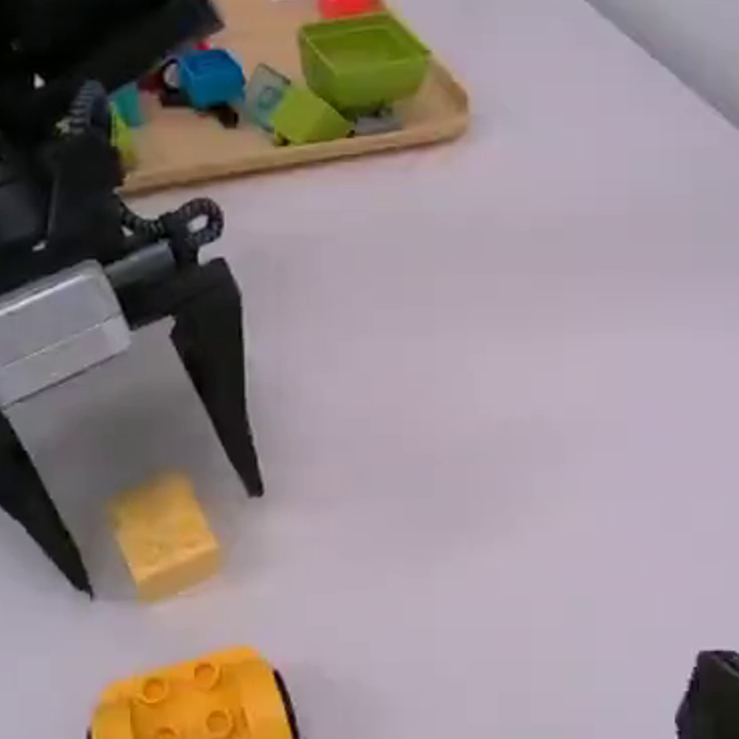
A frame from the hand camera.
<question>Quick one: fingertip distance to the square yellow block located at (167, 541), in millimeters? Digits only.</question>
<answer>192</answer>
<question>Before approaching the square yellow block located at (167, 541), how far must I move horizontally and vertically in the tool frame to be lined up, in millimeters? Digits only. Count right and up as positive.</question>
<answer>[-52, -91]</answer>
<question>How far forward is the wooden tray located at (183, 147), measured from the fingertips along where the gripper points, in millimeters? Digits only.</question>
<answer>421</answer>
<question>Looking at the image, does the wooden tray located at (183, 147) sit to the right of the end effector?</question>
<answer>Nope</answer>
